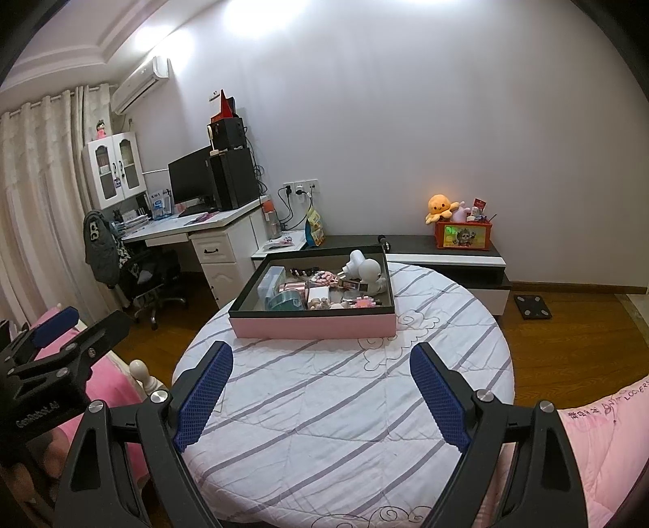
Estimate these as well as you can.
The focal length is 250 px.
Between the spot at [371, 156] and the striped white cloth seen at [325, 406], the object deeper in the scene is the spot at [371, 156].
The distance from the striped white cloth seen at [325, 406] to the spot at [371, 156] is 1.4 m.
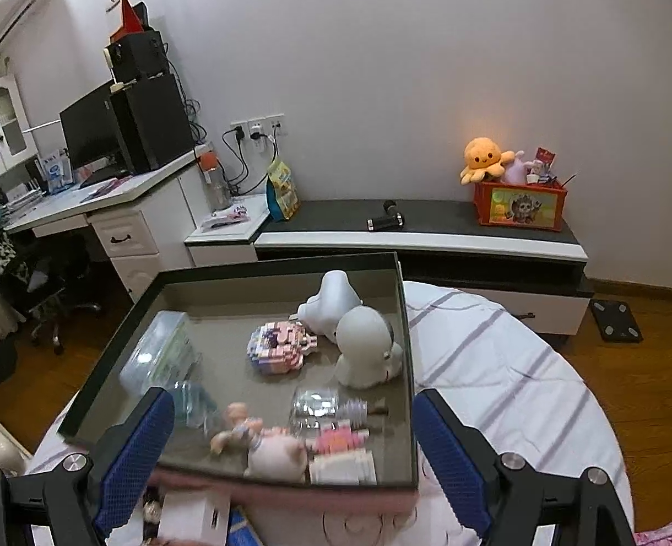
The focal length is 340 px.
Between the dark shallow tray seen at [409, 365] and the red toy crate seen at [520, 206], the object deeper in the scene is the red toy crate.
The distance from the dark shallow tray seen at [409, 365] to the spot at [114, 158] is 1.7 m.
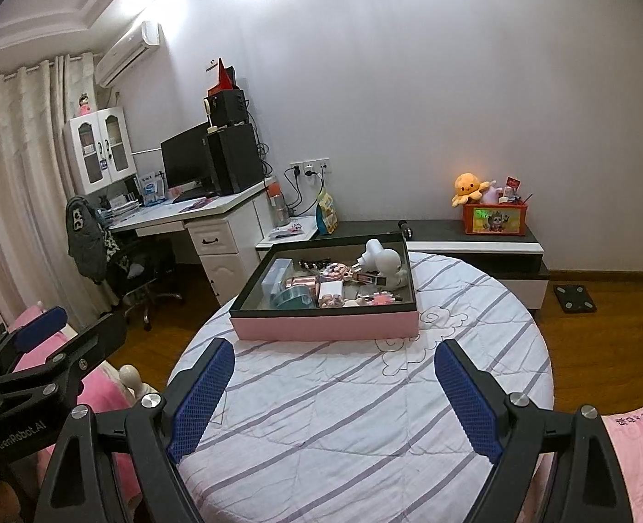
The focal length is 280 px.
Between the spot at [302, 43] and the spot at [262, 159], the object deeper in the scene is the spot at [262, 159].
The distance from the spot at [302, 43] to the spot at [266, 53] is 0.2 m.
